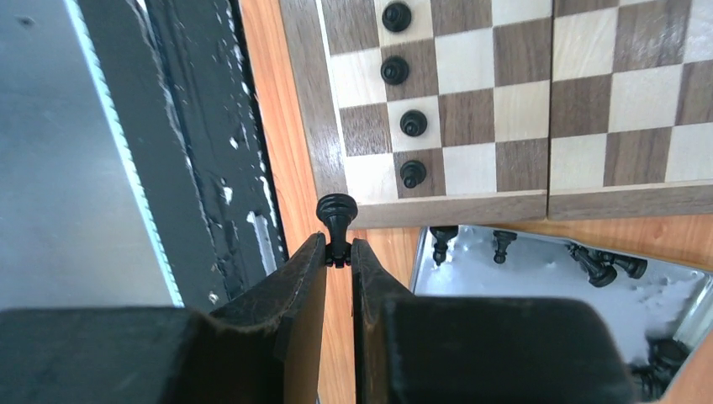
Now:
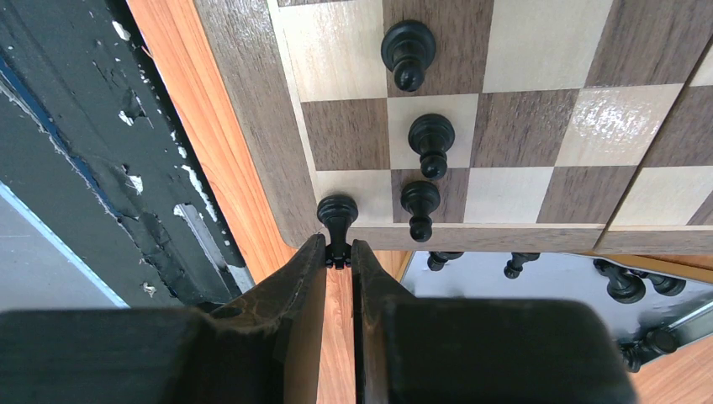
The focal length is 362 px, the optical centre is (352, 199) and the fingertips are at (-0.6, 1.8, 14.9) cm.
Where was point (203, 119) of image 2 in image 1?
[280, 140]
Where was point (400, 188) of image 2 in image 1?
[400, 169]
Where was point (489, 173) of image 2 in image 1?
[455, 151]
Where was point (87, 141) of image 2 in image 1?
[205, 161]
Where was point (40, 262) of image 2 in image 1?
[140, 272]
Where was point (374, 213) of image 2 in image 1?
[384, 193]
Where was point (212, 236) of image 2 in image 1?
[270, 242]
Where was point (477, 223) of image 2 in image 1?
[456, 195]
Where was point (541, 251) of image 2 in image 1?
[509, 222]
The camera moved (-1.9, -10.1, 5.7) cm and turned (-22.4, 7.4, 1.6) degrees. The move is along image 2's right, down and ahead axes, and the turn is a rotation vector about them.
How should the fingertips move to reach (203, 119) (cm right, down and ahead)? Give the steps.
Same point in image 1: (280, 140)
Lens distortion: small
With the camera's turn undone = (280, 140) rotated by (22.4, -7.4, -1.6) degrees = (209, -27)
Parallax in y = -27 - 119 = -146 px
Pixels from centre = -27 - 199 = -226 px
Depth = (focal length * move down - pixels from centre * move ahead) / parallax = (362 * (-10.1) - (-226) * 5.7) / (-146) = (-3656.2 - (-1288.2)) / (-146) = -2368 / (-146) = 16.2 cm
Right of the camera = (x - centre x) * depth / focal length = (203 - 352) * 16.2 / 362 = -6.7 cm
Down from the camera = (y - centre y) * depth / focal length = (119 - 199) * 16.2 / 362 = -3.6 cm
Offset = (right, down, depth) - fingertips = (-6.7, -3.6, 16.2) - (-0.6, 1.8, 14.9) = (-6.1, -5.4, 1.3) cm
If I closed now, would that point be between the fingertips? no
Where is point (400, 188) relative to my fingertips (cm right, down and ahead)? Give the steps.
Same point in image 1: (400, 169)
Lens distortion: small
With the camera's turn undone = (400, 169) rotated by (22.4, -7.4, -1.6) degrees = (352, 13)
Parallax in y = 13 - 188 = -175 px
Pixels from centre = 13 - 199 = -186 px
Depth = (focal length * move down - pixels from centre * move ahead) / parallax = (362 * (-10.1) - (-186) * 5.7) / (-175) = (-3656.2 - (-1060.2)) / (-175) = -2596 / (-175) = 14.8 cm
Right of the camera = (x - centre x) * depth / focal length = (400 - 352) * 14.8 / 362 = 2.0 cm
Down from the camera = (y - centre y) * depth / focal length = (188 - 199) * 14.8 / 362 = -0.4 cm
Offset = (right, down, depth) - fingertips = (2.0, -0.4, 14.8) - (-0.6, 1.8, 14.9) = (2.6, -2.2, -0.1) cm
If I closed now, would that point be between the fingertips? no
